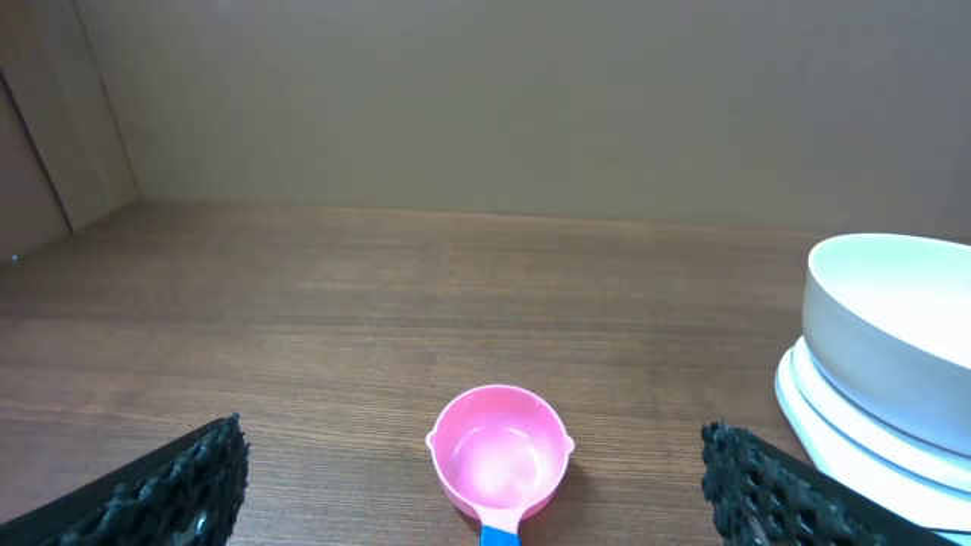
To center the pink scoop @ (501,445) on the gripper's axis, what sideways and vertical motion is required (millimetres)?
Right 10 millimetres, down 150 millimetres

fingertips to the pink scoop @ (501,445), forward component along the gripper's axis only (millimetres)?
149 millimetres

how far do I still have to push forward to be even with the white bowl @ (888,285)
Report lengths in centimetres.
23 centimetres

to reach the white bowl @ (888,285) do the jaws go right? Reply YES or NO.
YES

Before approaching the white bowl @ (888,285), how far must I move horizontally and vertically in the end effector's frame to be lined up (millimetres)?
Right 284 millimetres, down 86 millimetres

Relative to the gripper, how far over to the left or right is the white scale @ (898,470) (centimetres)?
Right 23 centimetres

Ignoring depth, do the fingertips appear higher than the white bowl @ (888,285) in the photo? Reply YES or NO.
NO

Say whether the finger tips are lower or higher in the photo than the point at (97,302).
Lower

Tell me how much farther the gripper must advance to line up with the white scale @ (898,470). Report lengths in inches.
5 inches

